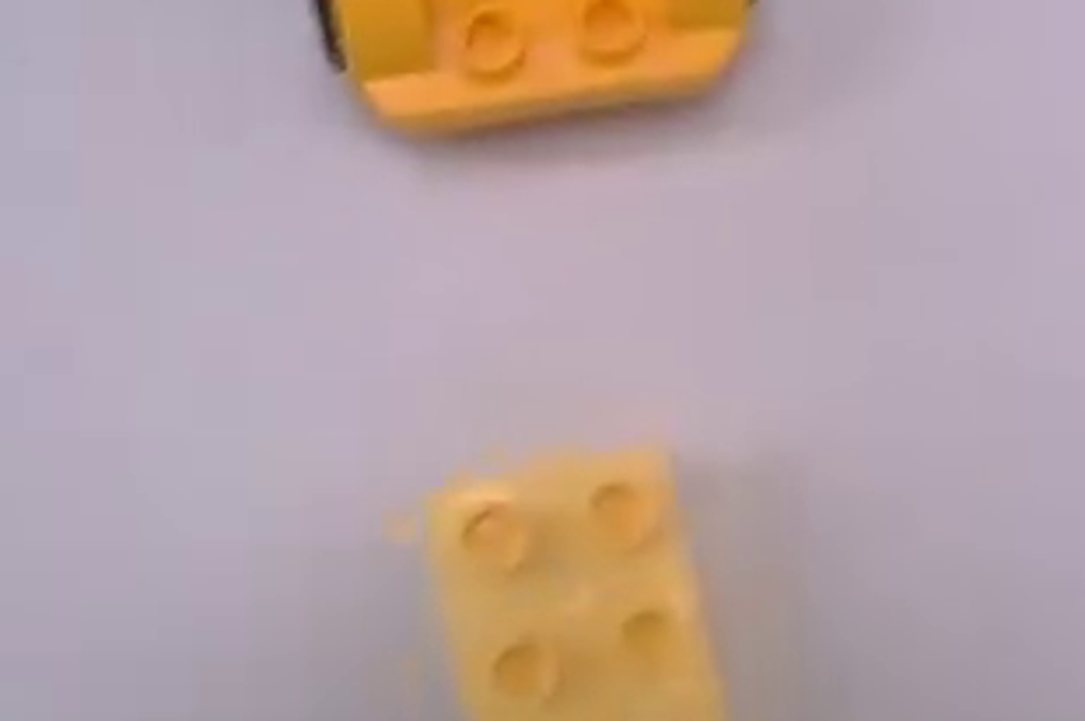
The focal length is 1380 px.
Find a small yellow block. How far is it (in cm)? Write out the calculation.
Position in the image: (589, 684)
Edges: (452, 670), (701, 612)
Apparent span = √((701 − 452)² + (670 − 612)²) = 256 px
Actual span ≈ 3.2 cm
Distance = focal length × actual span ÷ apparent span = 1380 × 3.2 ÷ 256 = 17.2 cm
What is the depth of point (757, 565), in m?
0.195
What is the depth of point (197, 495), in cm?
19.4
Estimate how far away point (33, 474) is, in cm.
19.4
